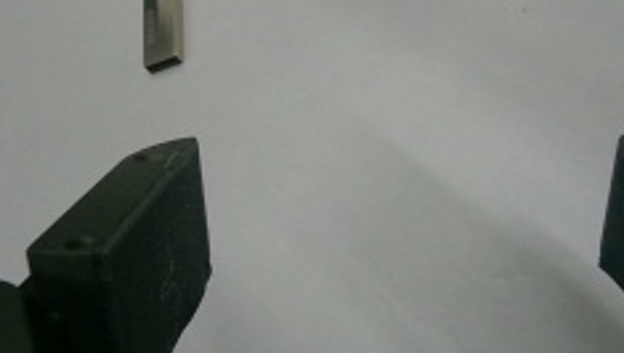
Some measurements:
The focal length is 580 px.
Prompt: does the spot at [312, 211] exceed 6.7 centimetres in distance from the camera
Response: yes

